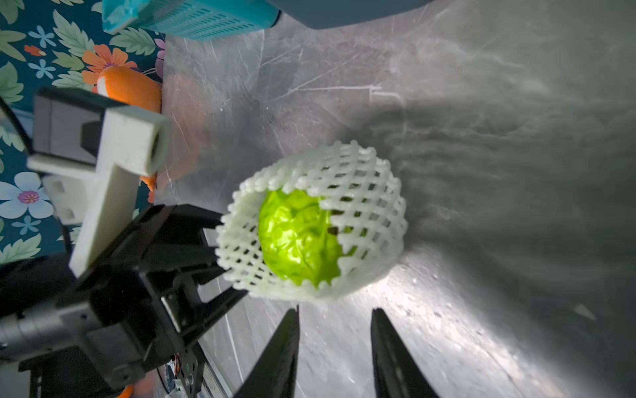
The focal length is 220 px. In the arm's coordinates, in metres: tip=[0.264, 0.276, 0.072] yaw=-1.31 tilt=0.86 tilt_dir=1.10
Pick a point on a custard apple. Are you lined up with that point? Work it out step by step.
Custard apple: at (295, 237)
Spot straight below the gripper: (394, 284)
Error right in the picture ≈ -0.015 m
Error up in the picture ≈ 0.032 m
Picture right, in the arm's axes = (cos(yaw), sin(yaw)) = (cos(-1.31), sin(-1.31)) = (0.258, -0.966)
Picture up, in the arm's axes = (-sin(yaw), cos(yaw)) = (0.966, 0.258)
Move = error right * picture right + error up * picture up = -0.015 * (0.258, -0.966) + 0.032 * (0.966, 0.258) = (0.027, 0.023) m
Target = tip + move = (0.264, 0.276) + (0.027, 0.023) = (0.291, 0.299) m
Length of the move = sqrt(0.027^2 + 0.023^2) = 0.035 m
Lined up (within 0.02 m)? 0.035 >= 0.02, so no
